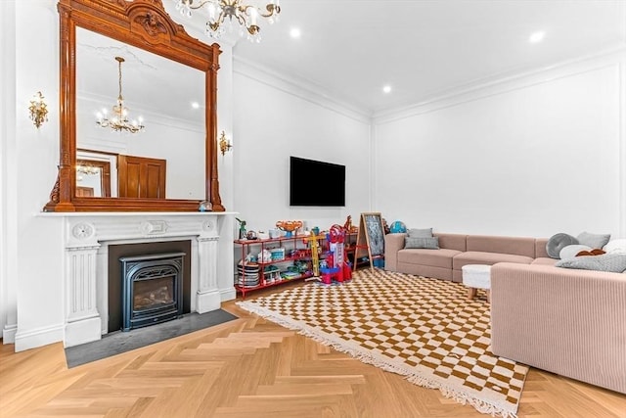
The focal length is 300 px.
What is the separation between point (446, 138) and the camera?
5.48 metres

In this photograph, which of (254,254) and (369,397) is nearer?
(369,397)

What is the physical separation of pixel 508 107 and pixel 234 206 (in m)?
4.62

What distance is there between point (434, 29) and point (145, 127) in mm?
3453

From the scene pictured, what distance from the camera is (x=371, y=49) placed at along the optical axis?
4.00 meters

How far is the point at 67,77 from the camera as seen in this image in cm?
253

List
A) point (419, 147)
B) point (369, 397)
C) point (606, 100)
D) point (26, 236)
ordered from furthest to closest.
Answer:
point (419, 147)
point (606, 100)
point (26, 236)
point (369, 397)

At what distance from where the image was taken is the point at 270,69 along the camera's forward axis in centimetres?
449

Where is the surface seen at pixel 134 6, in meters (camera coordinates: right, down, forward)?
(-1.72, -1.95, 2.84)

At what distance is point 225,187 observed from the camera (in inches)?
145

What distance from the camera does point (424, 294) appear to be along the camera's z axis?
390 cm

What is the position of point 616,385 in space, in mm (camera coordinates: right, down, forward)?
(1846, 1070, 1796)

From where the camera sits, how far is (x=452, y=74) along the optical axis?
4.72m

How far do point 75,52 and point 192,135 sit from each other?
1.17 meters

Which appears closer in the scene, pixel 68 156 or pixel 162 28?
pixel 68 156

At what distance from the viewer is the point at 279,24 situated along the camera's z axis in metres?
3.45

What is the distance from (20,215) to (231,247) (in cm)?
197

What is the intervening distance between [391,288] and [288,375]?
2.50 m

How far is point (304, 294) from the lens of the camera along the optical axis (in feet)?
12.9

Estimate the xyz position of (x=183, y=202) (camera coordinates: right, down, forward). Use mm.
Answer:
(-1419, -75, 3236)

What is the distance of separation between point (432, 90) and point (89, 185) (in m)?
5.33

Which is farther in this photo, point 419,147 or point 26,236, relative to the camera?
point 419,147

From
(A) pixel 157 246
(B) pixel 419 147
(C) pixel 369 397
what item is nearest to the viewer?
(C) pixel 369 397
